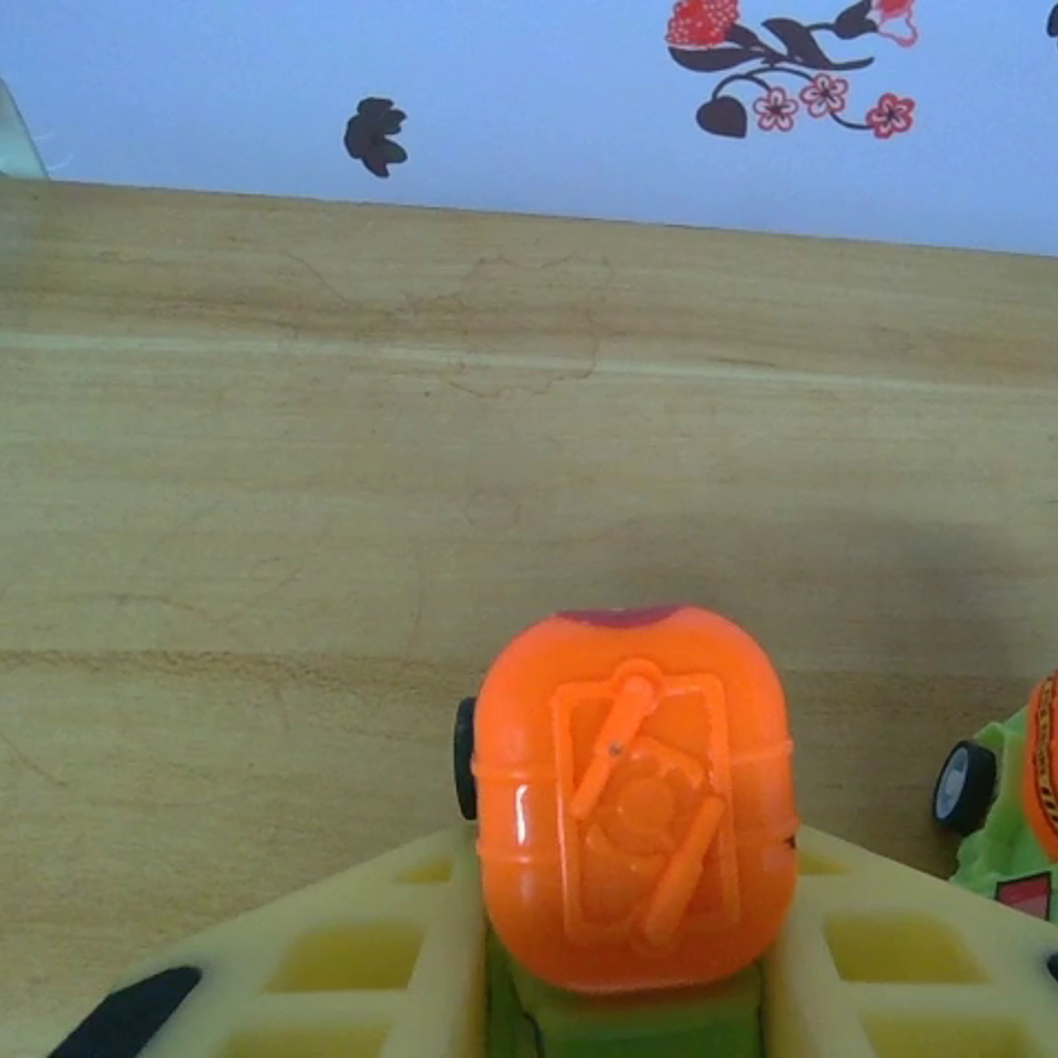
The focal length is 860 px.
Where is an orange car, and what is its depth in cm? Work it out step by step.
Location: (627, 739)
Endpoints: (613, 611), (642, 987)
Size in the image = sqrt((642 - 613)^2 + (987 - 611)^2) = 377 px
Actual size: about 2.7 cm
Depth = focal length * actual size / size in the image = 860 * 2.7 / 377 = 6.2 cm
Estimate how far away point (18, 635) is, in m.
0.13
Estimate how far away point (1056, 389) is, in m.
0.19
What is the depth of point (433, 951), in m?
0.07
